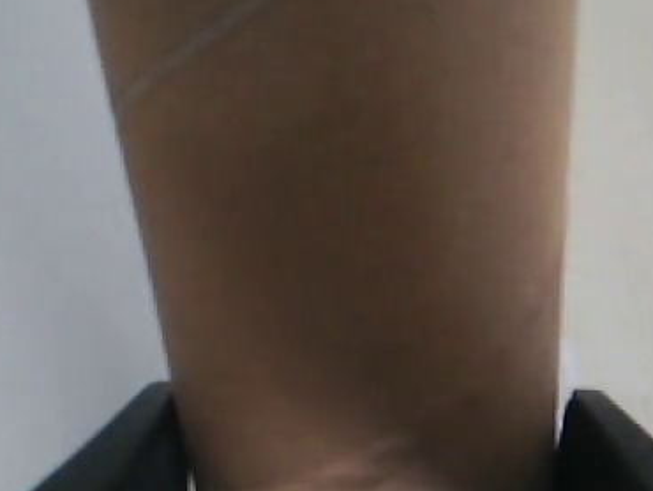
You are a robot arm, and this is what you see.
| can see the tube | yep |
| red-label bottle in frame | nope |
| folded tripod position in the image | not in frame |
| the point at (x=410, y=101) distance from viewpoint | 73 mm |
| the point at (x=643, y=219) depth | 328 mm |
